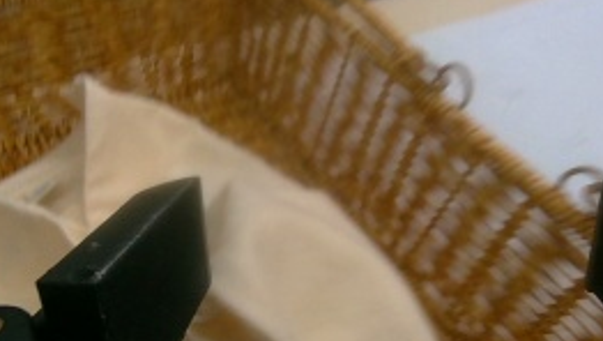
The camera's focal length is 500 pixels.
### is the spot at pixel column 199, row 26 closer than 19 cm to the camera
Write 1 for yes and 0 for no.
0

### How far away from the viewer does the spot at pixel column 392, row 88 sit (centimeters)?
22.7 cm

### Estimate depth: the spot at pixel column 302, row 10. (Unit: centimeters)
26.7 cm

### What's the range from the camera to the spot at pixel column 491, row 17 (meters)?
0.408 m

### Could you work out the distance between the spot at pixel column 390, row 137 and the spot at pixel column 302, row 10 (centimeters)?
8.6 cm

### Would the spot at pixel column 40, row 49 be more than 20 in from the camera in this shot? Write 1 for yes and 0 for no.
0

